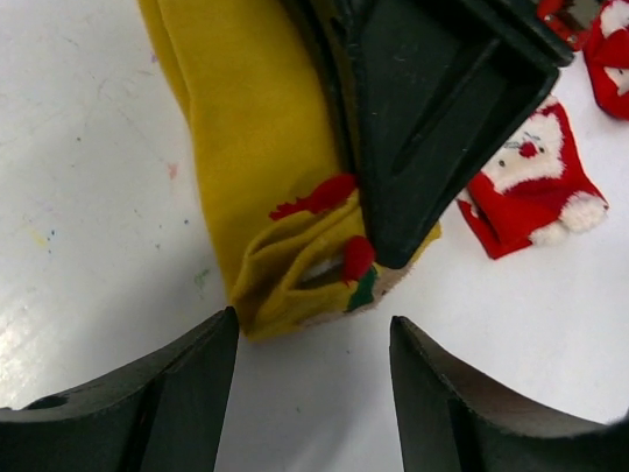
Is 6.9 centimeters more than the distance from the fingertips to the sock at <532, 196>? no
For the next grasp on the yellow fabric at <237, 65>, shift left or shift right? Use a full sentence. The yellow fabric at <237, 65> is positioned to the gripper's left.
